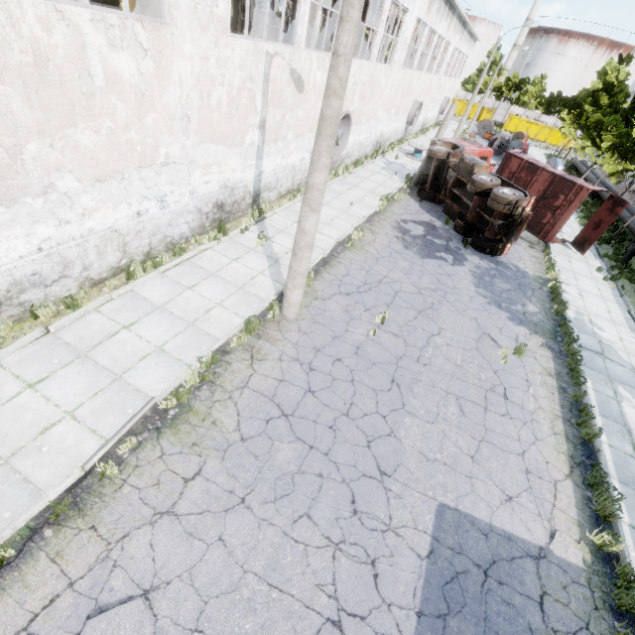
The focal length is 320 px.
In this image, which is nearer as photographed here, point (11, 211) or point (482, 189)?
point (11, 211)

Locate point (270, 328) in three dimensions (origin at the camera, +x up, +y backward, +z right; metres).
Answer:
(-0.30, -8.34, -1.24)

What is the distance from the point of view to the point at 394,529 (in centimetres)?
544

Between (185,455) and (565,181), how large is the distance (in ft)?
69.9

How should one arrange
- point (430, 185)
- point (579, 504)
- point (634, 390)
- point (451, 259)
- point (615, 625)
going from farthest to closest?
point (430, 185)
point (451, 259)
point (634, 390)
point (579, 504)
point (615, 625)

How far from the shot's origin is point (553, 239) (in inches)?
717

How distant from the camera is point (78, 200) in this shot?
6.85 metres

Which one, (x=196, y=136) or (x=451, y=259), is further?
(x=451, y=259)

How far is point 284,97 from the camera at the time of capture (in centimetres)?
1158

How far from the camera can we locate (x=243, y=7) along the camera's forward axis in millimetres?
40781

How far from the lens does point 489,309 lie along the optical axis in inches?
449

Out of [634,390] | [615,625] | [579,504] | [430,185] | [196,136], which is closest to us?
[615,625]

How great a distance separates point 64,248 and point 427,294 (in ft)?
34.1

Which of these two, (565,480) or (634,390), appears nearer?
(565,480)

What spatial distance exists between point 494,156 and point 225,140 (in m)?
37.0

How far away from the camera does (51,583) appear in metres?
4.11

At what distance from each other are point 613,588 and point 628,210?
29.1m

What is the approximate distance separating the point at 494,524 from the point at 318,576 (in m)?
3.43

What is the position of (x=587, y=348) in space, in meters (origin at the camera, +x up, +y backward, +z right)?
(-1.06, -10.77, 9.17)

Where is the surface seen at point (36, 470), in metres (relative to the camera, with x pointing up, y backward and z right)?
(-2.40, -4.97, -4.41)

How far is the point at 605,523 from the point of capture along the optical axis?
6.32 m

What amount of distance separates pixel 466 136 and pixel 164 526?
52439 millimetres

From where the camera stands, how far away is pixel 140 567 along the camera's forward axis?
441 centimetres
